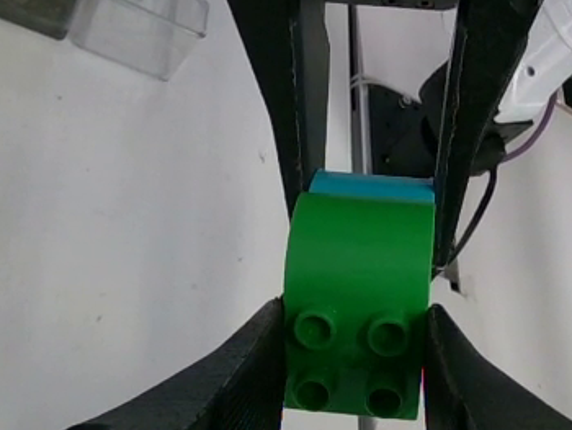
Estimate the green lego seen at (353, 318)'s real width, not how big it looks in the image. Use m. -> Best guess: 0.031 m.
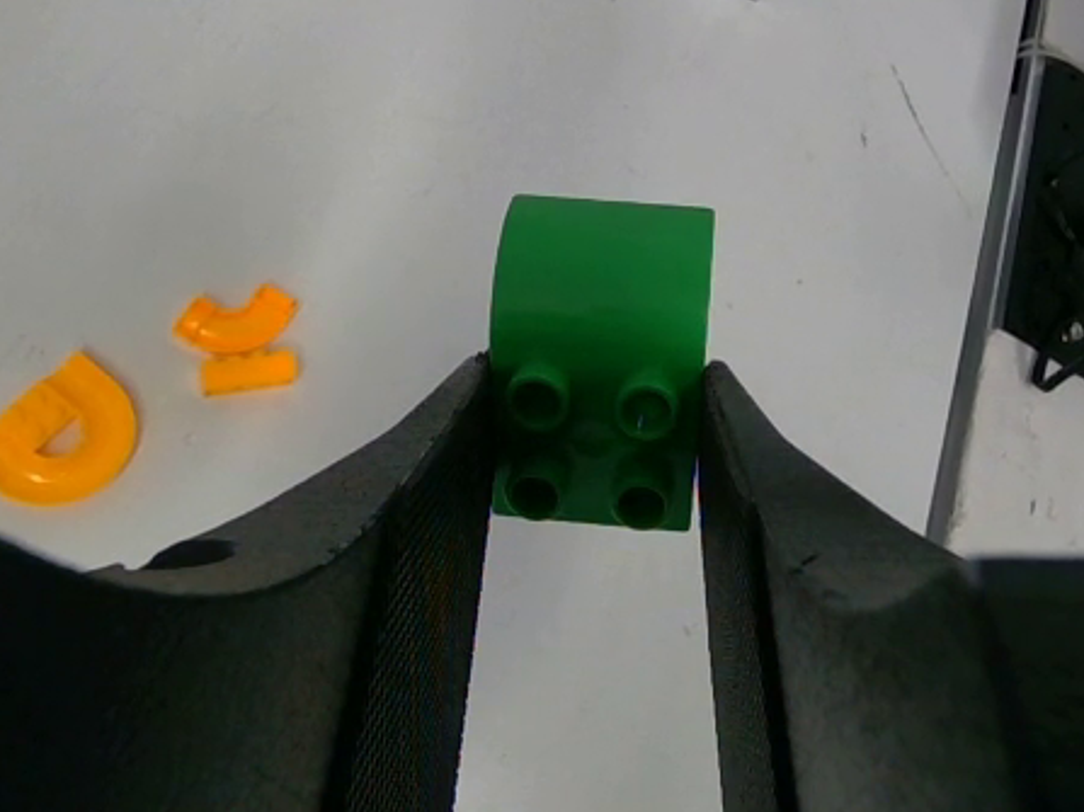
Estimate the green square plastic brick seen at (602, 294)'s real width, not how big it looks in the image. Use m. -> Best guess: 0.031 m.
